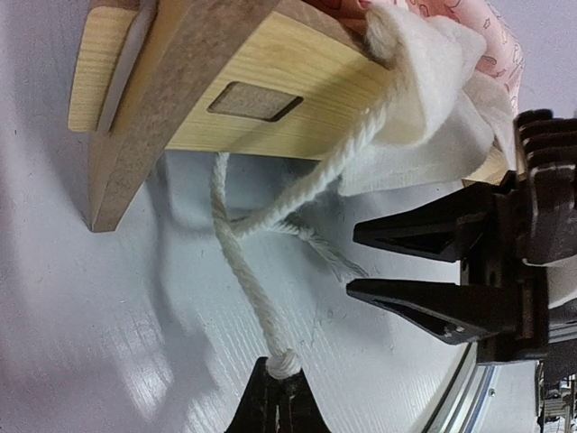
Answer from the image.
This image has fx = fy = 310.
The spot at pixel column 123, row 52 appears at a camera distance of 40 millimetres.
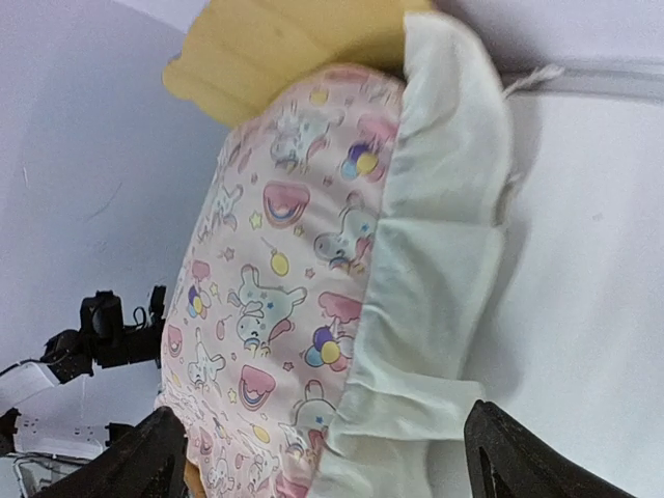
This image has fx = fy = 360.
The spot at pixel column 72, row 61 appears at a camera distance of 474 millimetres.
